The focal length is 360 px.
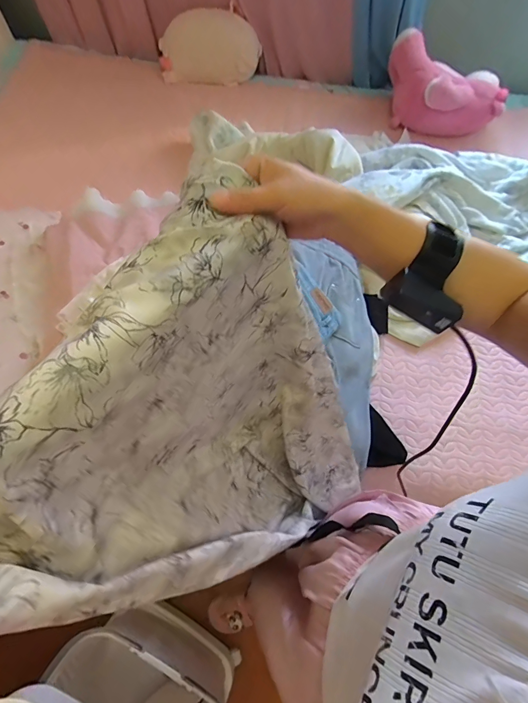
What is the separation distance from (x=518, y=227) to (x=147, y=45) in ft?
4.83

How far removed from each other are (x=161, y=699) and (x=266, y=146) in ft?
5.13

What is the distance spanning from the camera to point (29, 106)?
1264mm

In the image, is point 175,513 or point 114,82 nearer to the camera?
point 175,513

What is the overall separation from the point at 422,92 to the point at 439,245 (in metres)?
1.10

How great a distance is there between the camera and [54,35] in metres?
1.37

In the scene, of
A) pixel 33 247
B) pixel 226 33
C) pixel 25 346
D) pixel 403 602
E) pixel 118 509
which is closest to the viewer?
pixel 403 602

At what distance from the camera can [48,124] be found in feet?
4.17

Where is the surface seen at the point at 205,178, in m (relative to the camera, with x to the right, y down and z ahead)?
(-0.048, -0.142, 0.299)

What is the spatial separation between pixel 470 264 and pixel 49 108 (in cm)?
155.0

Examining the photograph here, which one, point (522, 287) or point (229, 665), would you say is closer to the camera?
point (522, 287)

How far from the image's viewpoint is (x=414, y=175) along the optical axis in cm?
97.9

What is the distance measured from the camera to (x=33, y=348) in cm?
87.8

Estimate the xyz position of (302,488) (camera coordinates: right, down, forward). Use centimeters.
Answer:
(7.5, 26.3, 70.0)

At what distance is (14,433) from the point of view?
0.21 m

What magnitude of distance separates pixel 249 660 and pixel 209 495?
0.83 metres

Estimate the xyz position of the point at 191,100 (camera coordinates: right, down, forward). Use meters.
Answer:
(-0.263, -0.920, 1.332)

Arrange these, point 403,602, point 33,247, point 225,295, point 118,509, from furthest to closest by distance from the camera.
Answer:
point 33,247, point 118,509, point 225,295, point 403,602

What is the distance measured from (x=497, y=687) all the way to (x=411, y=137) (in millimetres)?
1497

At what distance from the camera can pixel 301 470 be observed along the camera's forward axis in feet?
2.27

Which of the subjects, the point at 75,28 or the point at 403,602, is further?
the point at 75,28

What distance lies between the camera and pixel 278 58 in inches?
53.74

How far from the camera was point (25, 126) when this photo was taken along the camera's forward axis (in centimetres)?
124.1
